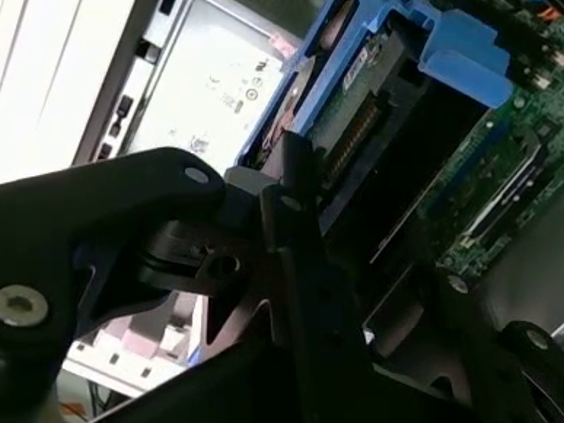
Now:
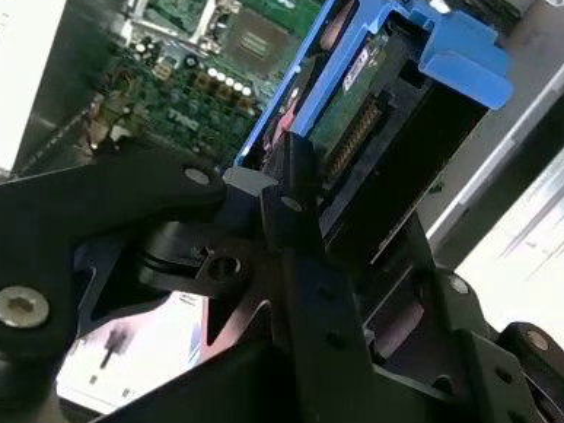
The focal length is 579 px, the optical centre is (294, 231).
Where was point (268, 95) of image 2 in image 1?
hidden
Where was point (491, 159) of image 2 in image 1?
out of view
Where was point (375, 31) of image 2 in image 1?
moved
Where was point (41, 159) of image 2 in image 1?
hidden
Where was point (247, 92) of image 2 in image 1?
hidden
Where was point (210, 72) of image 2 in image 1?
hidden
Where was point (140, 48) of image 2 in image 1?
hidden
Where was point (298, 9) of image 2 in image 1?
hidden
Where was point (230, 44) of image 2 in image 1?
hidden
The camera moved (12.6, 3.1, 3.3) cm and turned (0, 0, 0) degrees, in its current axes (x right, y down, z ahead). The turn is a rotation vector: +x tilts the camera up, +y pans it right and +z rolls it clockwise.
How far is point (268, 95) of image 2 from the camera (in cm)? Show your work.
In image 1: hidden, so can't triangulate
Depth ≈ 45.5 cm
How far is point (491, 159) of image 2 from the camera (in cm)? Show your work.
In image 1: out of view, so can't triangulate
Depth ≈ 31.1 cm
